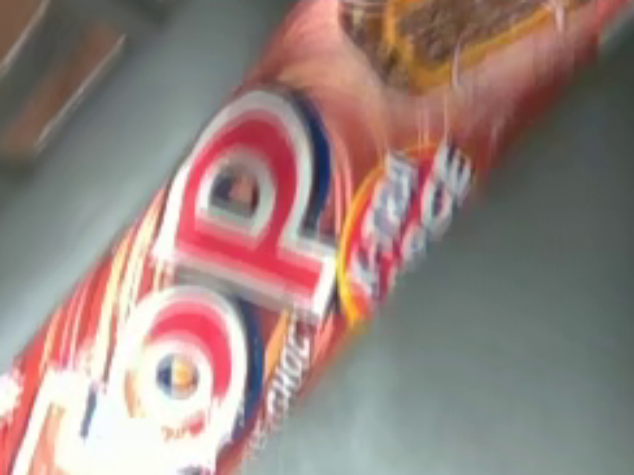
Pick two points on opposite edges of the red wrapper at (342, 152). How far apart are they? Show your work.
Actual span: about 4.0 cm
Edges: (252, 73), (437, 236)
Apparent span = sqrt((437 - 252)^2 + (236 - 73)^2) = 247 px
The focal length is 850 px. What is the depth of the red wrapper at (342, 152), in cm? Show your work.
Distance = focal length * actual span / apparent span = 850 * 4.0 / 247 = 13.8 cm
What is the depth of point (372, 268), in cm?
13.7
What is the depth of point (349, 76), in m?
0.133
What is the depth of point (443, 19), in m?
0.129
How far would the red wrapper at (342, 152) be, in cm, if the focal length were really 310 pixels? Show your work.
Distance = focal length * actual span / apparent span = 310 * 4.0 / 247 = 5.0 cm
